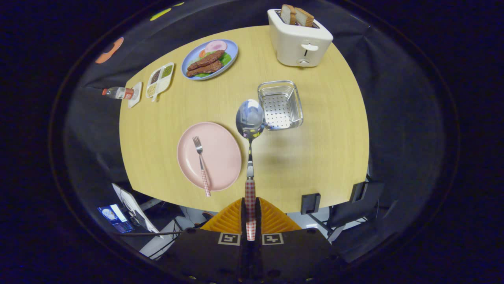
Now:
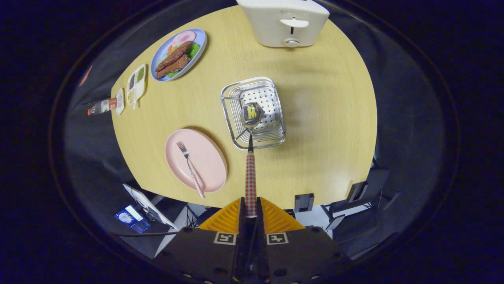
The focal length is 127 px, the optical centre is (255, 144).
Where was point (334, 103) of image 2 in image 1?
[333, 111]
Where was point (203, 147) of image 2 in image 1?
[220, 143]
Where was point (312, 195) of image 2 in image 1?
[318, 194]
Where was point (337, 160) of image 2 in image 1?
[338, 159]
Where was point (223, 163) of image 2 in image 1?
[239, 158]
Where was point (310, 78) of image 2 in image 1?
[315, 91]
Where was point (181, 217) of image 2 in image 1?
[168, 228]
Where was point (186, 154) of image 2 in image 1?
[199, 149]
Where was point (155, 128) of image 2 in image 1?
[170, 123]
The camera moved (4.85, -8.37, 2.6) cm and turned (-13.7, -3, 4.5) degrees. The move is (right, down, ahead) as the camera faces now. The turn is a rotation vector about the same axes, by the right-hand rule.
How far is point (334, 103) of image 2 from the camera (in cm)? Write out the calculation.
Match in image 1: (333, 111)
Lens distortion: too large to triangulate
Estimated depth ≈ 21.1 cm
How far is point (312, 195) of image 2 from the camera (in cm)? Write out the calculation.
Match in image 1: (318, 194)
Lens distortion: too large to triangulate
Estimated depth ≈ 29.4 cm
